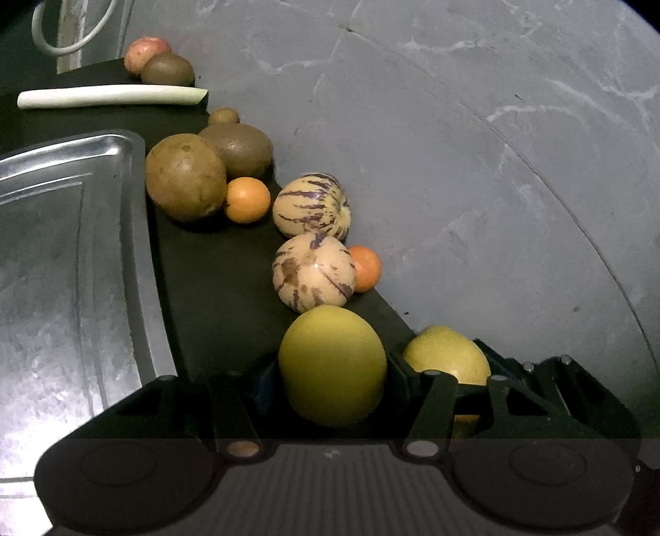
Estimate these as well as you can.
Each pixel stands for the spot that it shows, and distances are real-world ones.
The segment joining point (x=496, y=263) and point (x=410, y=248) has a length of 6.2 cm.
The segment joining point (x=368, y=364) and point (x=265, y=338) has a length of 8.0 cm.
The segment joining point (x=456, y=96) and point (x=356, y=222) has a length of 11.9 cm.
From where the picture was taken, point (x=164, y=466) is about 5.0 cm away.
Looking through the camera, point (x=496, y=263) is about 16.9 cm away.
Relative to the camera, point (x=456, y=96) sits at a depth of 13.7 cm.
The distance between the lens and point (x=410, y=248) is 20.7 cm.
